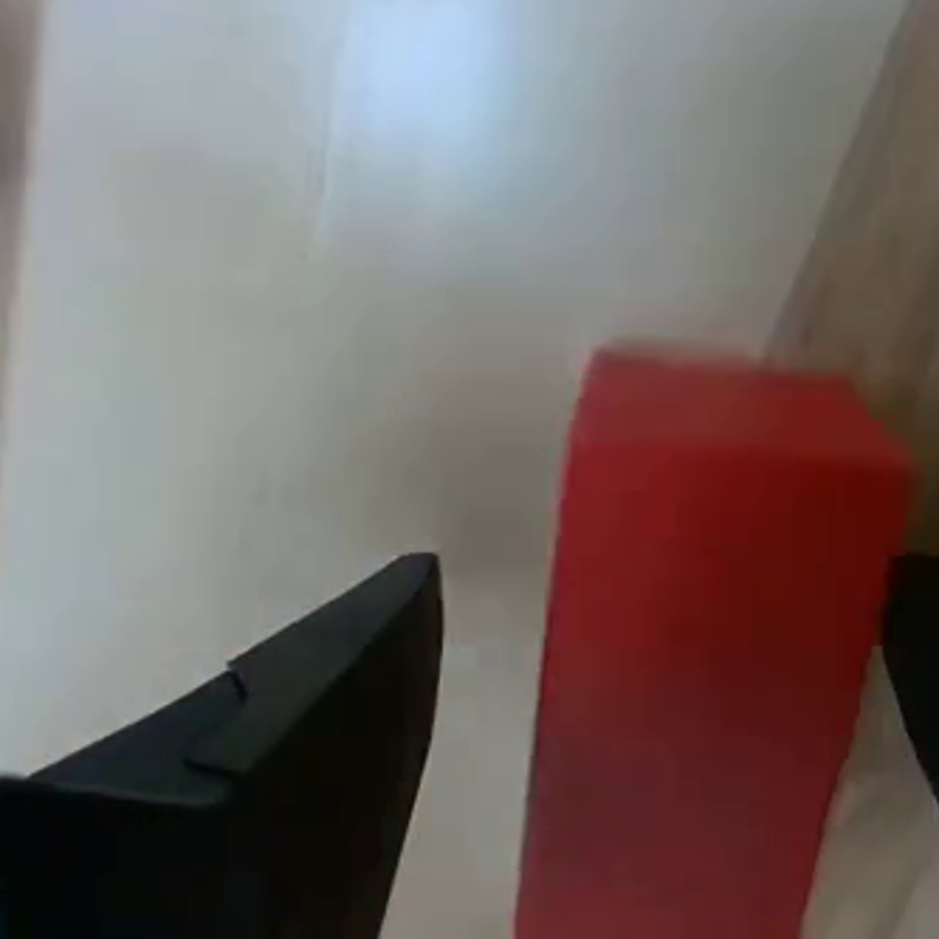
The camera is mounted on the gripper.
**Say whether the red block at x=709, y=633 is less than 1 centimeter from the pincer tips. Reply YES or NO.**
NO

